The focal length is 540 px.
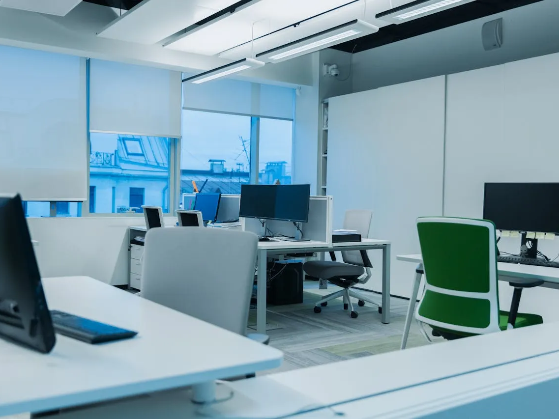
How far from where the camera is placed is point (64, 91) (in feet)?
21.2

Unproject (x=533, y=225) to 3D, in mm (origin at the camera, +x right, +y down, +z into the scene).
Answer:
(1793, 111, 3820)

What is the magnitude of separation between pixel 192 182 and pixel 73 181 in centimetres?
169

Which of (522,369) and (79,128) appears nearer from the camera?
(522,369)

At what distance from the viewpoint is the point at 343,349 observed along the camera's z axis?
4.20 meters

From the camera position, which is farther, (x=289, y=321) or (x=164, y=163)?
(x=164, y=163)

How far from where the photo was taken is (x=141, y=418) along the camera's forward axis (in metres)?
1.09

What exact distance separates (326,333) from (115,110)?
404cm

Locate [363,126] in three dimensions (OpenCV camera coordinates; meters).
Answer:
(1.11, -1.09, 7.12)

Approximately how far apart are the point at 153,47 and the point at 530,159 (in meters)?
4.55

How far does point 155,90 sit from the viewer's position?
715 cm

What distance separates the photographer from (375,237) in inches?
272

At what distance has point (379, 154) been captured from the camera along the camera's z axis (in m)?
6.88

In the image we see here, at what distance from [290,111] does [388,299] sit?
4.15 m

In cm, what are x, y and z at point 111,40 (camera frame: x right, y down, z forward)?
(-202, -204, 639)

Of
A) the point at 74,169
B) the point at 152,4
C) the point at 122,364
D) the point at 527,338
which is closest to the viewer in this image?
the point at 122,364

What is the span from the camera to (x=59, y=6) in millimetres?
5070

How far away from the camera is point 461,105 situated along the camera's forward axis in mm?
5918

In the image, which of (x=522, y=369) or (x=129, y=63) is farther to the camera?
(x=129, y=63)

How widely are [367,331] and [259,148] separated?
4125mm

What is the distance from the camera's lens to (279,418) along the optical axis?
3.61 ft

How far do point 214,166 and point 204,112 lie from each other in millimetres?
792

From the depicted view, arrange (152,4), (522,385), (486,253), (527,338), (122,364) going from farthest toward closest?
(152,4), (486,253), (527,338), (522,385), (122,364)
